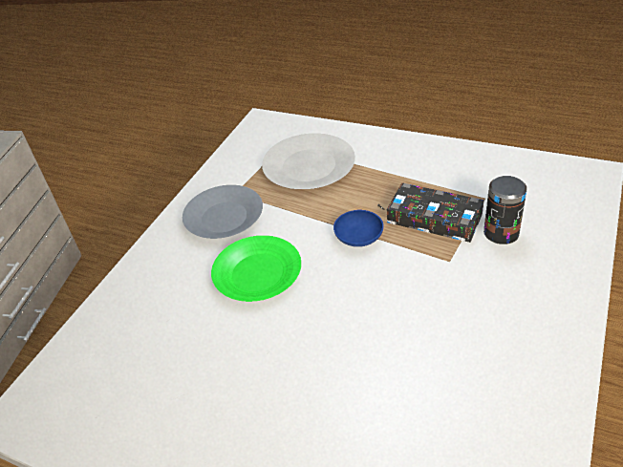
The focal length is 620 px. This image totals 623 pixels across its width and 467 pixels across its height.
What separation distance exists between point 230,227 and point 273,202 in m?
0.115

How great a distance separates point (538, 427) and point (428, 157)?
0.679 metres

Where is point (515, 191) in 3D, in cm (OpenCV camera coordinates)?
(36.6, -7.6, 112.2)

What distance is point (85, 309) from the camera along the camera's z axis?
3.862 ft

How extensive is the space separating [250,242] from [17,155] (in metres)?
1.046

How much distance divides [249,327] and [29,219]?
1.186 meters

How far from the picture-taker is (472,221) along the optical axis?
1196 millimetres

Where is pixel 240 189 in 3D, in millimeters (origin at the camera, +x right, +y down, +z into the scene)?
(-158, -97, 1371)

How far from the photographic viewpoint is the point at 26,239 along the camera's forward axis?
1.958 meters

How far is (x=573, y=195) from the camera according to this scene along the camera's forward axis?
1.281 metres

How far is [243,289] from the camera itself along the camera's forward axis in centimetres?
117.1

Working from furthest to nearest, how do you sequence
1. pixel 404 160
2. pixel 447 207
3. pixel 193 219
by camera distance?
pixel 404 160 → pixel 193 219 → pixel 447 207

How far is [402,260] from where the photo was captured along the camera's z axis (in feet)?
3.916

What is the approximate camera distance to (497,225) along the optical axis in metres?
1.167

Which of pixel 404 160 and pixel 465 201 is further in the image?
pixel 404 160

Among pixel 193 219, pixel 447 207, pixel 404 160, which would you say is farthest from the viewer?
pixel 404 160

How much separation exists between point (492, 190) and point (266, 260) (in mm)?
447

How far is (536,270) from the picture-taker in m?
1.143

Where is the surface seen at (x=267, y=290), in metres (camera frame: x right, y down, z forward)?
(-0.083, 0.107, 1.159)

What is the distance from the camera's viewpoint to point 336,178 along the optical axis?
4.491 ft

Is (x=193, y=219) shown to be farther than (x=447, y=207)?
Yes

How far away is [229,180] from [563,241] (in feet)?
2.368
